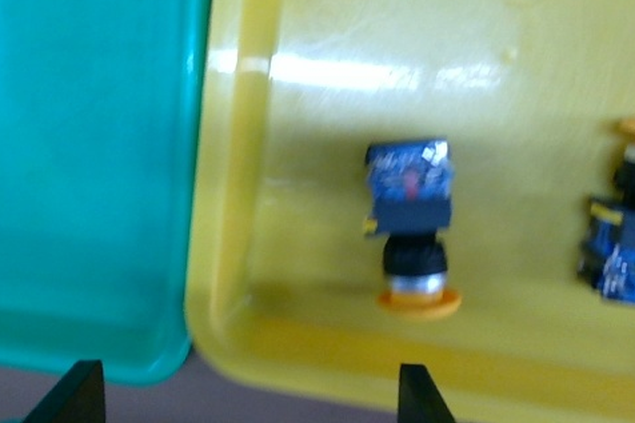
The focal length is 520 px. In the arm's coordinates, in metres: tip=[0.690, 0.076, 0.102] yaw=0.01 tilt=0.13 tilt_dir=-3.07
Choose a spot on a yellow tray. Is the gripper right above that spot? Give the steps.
Yellow tray: at (502, 11)
Going straight down, the gripper lands at: (292, 282)
Gap right in the picture: about 0.097 m
Gap up in the picture: about 0.130 m
Picture right, in the arm's axes = (cos(yaw), sin(yaw)) = (cos(0.01), sin(0.01)) = (1.000, 0.010)
Picture up, in the arm's axes = (-sin(yaw), cos(yaw)) = (-0.010, 1.000)
Move = gap right * picture right + gap up * picture up = 0.097 * (1.000, 0.010) + 0.130 * (-0.010, 1.000) = (0.096, 0.131) m
Goal = tip + move = (0.690, 0.076) + (0.096, 0.131) = (0.786, 0.207) m
Length of the move = sqrt(0.096^2 + 0.131^2) = 0.162 m
Lined up (within 0.02 m)? 0.162 >= 0.02, so no
